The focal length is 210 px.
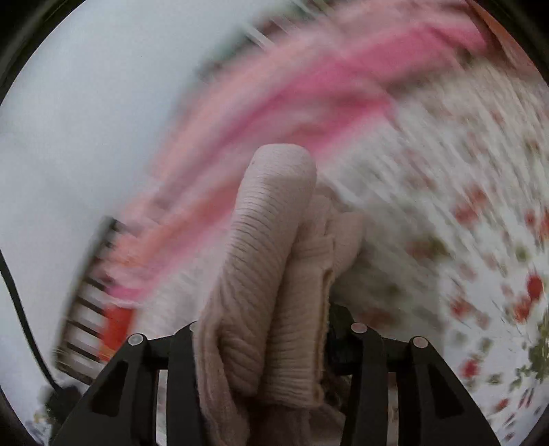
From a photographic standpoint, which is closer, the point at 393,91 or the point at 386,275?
the point at 386,275

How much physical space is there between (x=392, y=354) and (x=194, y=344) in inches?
3.10

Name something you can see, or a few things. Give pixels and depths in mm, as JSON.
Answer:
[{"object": "folded pink knit garment", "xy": [268, 274], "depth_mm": 90}]

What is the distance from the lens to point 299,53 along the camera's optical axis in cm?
24.8

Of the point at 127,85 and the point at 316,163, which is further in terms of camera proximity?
the point at 127,85

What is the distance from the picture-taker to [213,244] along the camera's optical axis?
44.7cm

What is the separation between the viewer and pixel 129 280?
0.728m

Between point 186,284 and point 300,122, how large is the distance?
0.424 meters

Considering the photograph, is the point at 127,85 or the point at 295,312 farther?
the point at 127,85

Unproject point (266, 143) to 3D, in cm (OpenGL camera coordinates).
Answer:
(-2.0, 15.7, -34.3)

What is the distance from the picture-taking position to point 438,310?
102 millimetres

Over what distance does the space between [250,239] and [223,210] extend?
15.59 inches

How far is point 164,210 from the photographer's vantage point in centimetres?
48.9

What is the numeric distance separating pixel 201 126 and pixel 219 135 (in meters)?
0.056

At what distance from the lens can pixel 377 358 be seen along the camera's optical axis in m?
0.062

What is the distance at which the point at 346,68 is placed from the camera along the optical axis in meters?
0.233

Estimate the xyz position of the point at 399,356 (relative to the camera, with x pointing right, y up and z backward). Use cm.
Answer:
(5.0, -5.1, -6.6)

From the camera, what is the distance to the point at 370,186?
0.225 m
